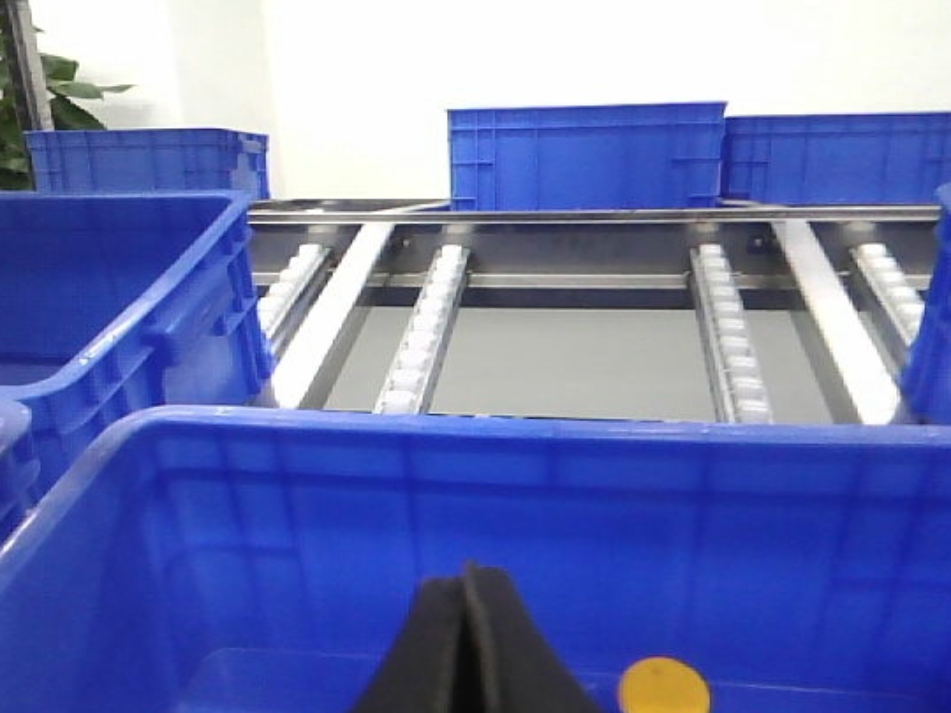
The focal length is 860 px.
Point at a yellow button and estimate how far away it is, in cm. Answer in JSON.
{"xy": [661, 694], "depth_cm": 37.4}
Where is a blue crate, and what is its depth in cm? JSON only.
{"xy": [90, 308], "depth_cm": 78.7}
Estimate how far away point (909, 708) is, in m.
0.449
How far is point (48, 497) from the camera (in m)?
0.377
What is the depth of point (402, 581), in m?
0.460
